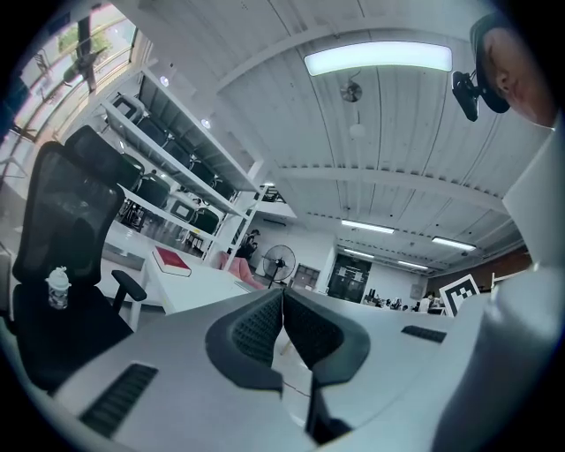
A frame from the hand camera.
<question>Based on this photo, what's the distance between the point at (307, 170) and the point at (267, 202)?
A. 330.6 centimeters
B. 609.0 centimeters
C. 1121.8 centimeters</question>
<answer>A</answer>
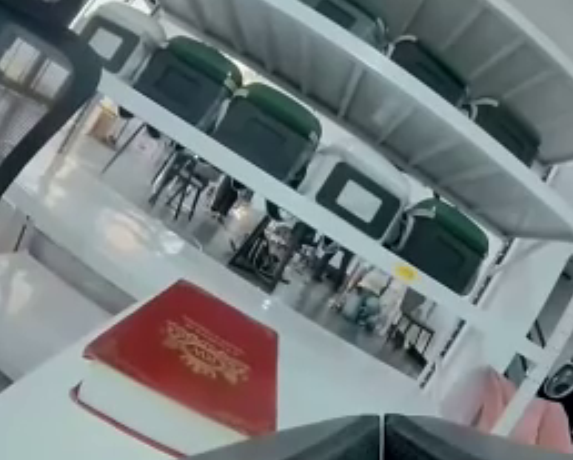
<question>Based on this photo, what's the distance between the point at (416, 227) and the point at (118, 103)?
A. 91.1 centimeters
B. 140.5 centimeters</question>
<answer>A</answer>
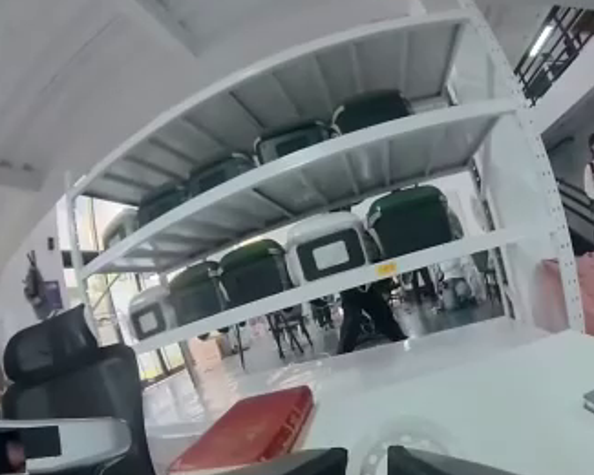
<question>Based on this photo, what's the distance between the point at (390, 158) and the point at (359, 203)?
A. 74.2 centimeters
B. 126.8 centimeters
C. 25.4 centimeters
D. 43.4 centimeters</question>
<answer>D</answer>
